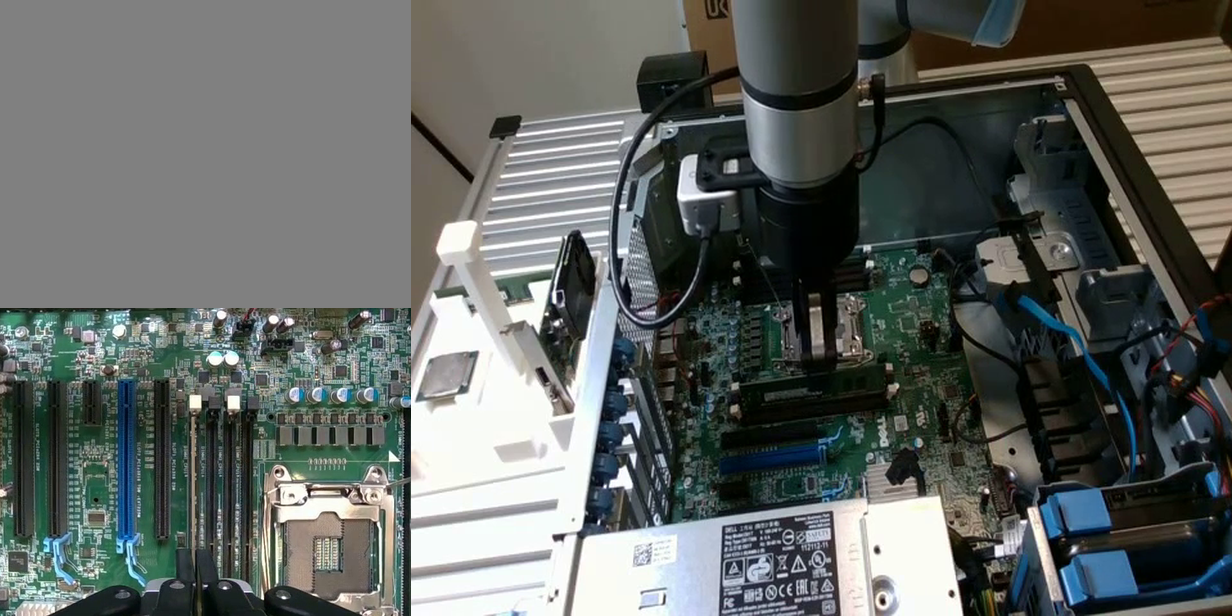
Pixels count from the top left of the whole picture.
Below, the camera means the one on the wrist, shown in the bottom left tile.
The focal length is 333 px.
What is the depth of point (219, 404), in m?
0.178
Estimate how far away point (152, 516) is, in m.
0.196
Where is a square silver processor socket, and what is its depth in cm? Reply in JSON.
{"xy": [326, 547], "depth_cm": 19.1}
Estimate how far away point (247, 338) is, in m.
0.194
